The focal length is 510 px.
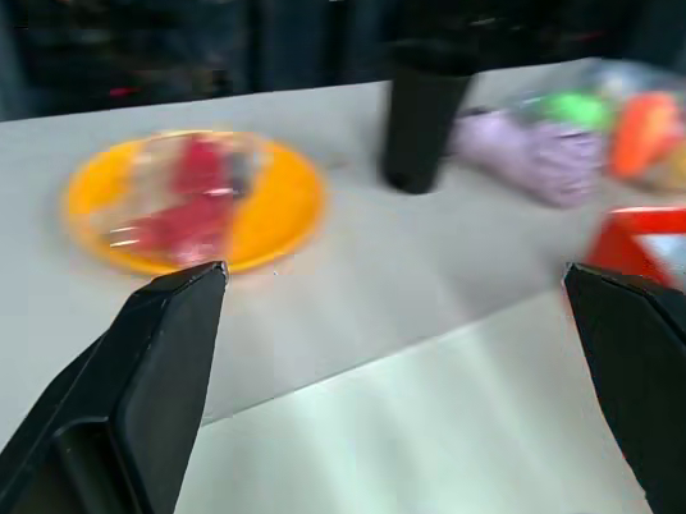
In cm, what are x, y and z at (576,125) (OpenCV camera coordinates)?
(22.6, -12.7, 48.0)

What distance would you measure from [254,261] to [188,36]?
2.281ft

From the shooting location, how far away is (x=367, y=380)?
30.1 centimetres

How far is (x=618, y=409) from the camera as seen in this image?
0.082m

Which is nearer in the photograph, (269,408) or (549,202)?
(269,408)

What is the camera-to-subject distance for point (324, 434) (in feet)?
0.888

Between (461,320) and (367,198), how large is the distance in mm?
150

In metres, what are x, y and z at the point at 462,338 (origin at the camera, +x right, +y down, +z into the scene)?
(0.079, 0.054, 0.333)

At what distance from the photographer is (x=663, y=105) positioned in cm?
49.0

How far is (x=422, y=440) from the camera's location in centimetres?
27.2

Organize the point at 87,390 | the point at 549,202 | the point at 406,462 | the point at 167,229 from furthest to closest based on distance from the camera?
1. the point at 549,202
2. the point at 167,229
3. the point at 406,462
4. the point at 87,390

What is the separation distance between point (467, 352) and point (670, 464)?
0.851 feet

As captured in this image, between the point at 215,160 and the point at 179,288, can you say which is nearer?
the point at 179,288

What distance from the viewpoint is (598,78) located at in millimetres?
564

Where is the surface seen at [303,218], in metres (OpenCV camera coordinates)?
(-0.030, -0.030, 0.388)

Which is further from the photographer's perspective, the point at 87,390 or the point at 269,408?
the point at 269,408

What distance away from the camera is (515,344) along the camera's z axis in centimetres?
33.3

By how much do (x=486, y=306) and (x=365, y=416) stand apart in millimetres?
130

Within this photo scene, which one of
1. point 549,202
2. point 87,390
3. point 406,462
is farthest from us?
point 549,202

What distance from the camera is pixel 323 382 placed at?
29.6cm

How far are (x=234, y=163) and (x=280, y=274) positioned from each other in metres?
0.113

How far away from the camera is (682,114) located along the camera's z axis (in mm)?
488

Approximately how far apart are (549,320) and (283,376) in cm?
19.0
